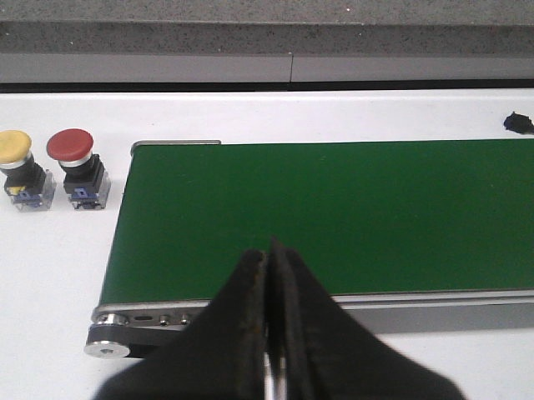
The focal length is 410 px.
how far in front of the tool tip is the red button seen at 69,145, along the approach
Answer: 24.8 cm
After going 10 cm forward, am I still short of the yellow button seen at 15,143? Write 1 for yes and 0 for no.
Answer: 1
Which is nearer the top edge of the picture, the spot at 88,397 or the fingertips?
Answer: the fingertips
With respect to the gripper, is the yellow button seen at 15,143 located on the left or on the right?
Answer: left
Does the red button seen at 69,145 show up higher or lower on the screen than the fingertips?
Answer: higher
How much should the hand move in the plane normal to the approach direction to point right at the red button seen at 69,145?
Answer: left: 16.5 cm / down: 2.2 cm
